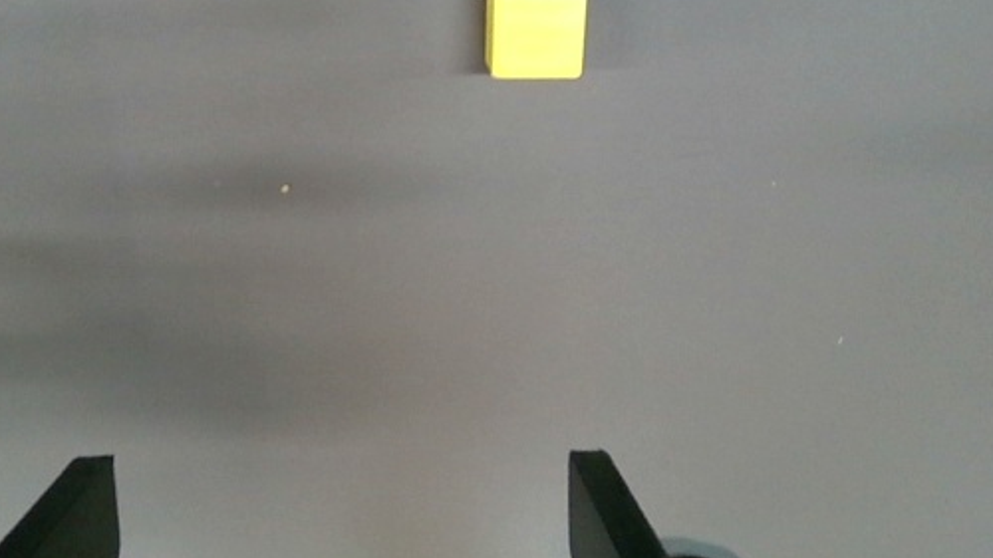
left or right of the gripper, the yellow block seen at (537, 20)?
Right

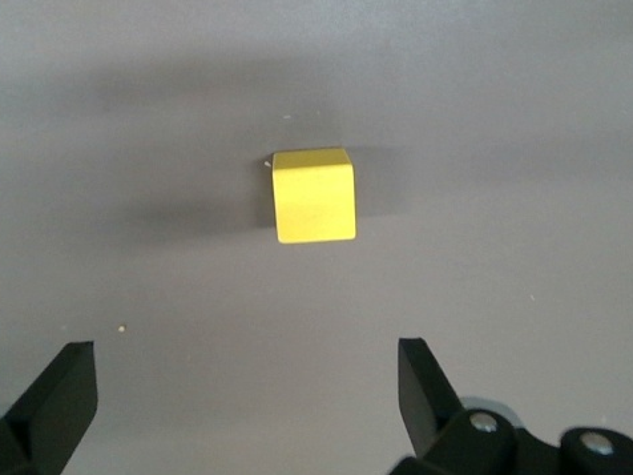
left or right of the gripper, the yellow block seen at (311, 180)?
Right

